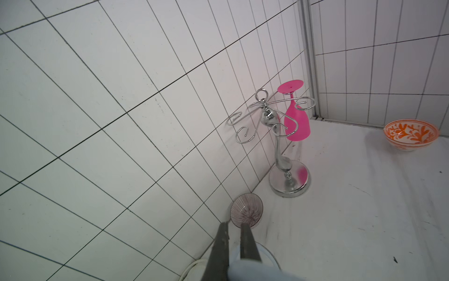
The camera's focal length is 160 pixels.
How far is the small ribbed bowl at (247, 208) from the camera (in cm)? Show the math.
Physical size ≈ 10.6 cm
Opposite edges: (230, 210), (262, 210)
Size in the image = 262 - 230 = 32 px
Depth = focal length · physical size / size in the image = 160 · 10.6 / 32 = 53.0 cm
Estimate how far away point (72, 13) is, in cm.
25.1
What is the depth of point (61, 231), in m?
0.298
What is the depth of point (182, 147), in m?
0.416
